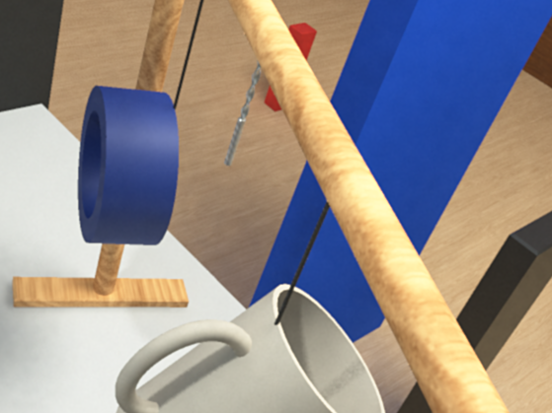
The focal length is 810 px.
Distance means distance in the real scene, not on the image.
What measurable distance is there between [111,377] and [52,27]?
1.397ft

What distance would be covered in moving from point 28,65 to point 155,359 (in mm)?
636

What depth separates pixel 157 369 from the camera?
70.0cm

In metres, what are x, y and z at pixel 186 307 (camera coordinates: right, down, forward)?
(-0.085, 0.096, 0.765)

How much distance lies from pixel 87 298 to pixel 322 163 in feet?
1.509

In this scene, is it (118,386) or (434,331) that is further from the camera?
(118,386)

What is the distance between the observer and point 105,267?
71.1 cm

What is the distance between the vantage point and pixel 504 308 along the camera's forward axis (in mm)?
1259

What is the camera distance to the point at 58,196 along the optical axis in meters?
0.837

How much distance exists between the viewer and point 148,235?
1.798 feet

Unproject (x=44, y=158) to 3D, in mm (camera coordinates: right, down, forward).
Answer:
(-254, -53, 880)

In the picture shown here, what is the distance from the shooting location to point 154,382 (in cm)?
41.0

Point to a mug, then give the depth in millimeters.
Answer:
(251, 387), 368 millimeters

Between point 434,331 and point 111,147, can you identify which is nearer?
point 434,331

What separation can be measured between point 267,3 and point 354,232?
0.531 ft

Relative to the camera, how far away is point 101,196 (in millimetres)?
519

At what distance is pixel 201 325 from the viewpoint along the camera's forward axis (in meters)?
0.360
